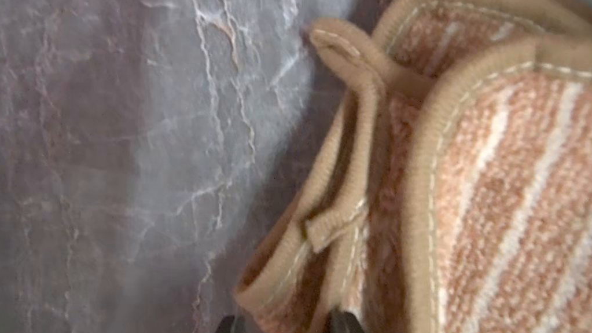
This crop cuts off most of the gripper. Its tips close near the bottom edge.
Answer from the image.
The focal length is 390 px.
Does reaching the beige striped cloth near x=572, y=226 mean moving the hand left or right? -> right
